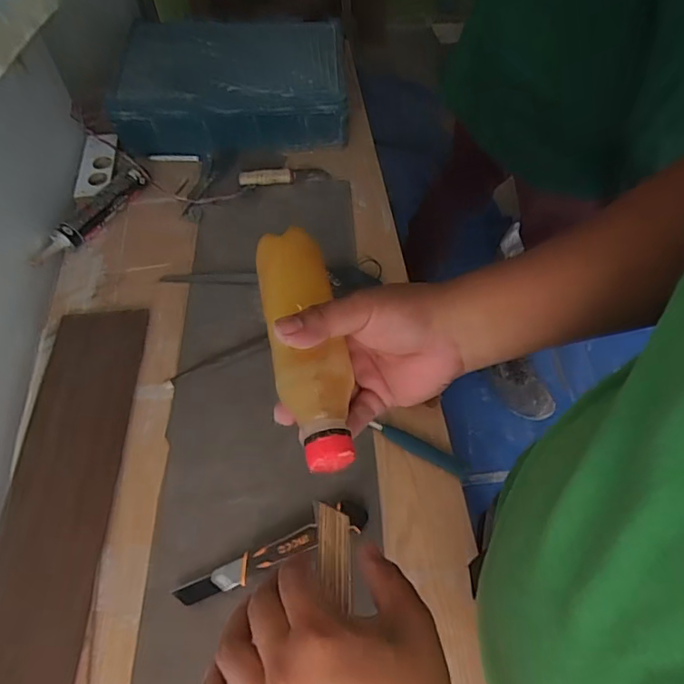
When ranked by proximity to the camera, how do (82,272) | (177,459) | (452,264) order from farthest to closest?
(452,264), (82,272), (177,459)

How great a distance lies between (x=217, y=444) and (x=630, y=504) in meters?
0.61

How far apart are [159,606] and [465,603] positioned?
0.36 metres

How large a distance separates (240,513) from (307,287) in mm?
422

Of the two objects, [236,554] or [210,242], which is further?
[210,242]

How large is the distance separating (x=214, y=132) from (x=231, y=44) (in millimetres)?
218

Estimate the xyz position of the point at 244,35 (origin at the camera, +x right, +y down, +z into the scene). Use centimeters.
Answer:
(-20.9, -65.8, 114.1)

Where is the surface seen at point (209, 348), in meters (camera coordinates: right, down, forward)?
(-0.209, 0.010, 0.837)

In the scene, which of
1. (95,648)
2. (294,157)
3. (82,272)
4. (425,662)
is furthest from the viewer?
(294,157)

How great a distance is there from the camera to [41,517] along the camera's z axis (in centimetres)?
71.0

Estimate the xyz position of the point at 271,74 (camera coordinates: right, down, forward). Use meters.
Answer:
(-0.138, -0.526, 1.043)

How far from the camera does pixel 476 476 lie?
4.343 feet

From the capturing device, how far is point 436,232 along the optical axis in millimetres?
1316

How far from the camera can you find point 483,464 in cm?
134.3

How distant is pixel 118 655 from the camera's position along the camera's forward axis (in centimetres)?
59.7

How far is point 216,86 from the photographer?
3.465 ft

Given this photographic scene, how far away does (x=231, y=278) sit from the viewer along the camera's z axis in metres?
0.91

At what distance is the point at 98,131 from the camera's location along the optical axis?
107.7 cm

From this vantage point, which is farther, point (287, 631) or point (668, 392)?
point (287, 631)

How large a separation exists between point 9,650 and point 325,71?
1088mm

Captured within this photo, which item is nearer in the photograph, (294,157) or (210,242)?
(210,242)

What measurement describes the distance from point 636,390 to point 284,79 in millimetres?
1007

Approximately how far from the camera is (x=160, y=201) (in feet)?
3.40
